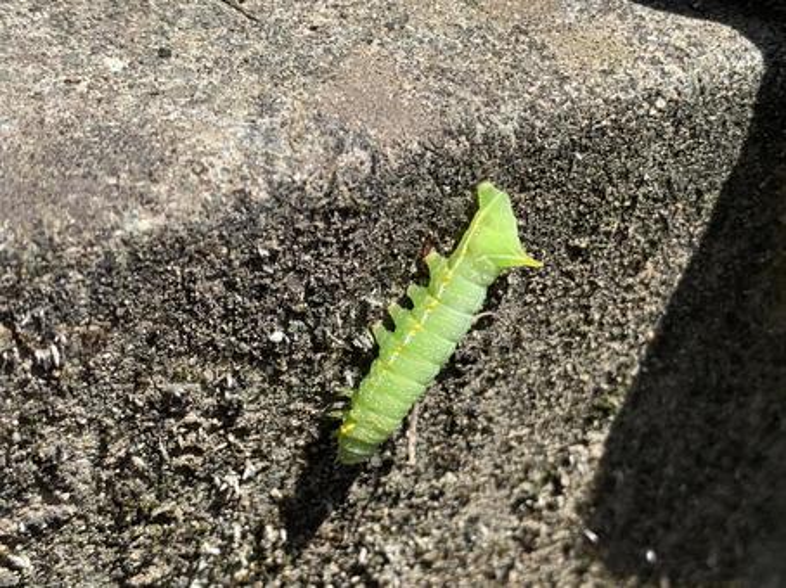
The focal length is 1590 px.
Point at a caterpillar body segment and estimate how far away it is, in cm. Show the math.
Pixel: (431, 327)
Edges: (341, 462), (508, 199)
Size in pixels = √((508 − 341)² + (462 − 199)²) = 312 px
Real size ≈ 5.2 cm
Depth = focal length × real size ÷ size in pixels = 1590 × 5.2 ÷ 312 = 26.5 cm
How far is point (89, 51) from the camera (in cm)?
25.4
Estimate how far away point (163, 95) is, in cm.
25.2
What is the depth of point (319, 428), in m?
0.27
